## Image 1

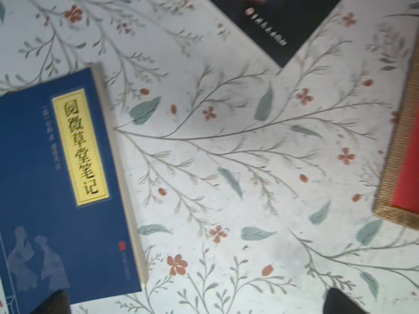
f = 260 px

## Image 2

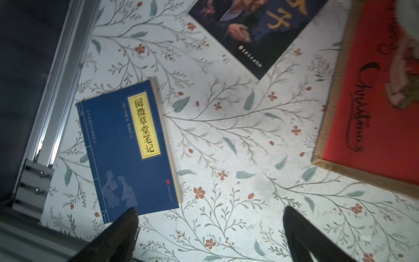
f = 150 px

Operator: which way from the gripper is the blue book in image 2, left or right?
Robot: left
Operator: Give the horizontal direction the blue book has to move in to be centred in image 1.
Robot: right
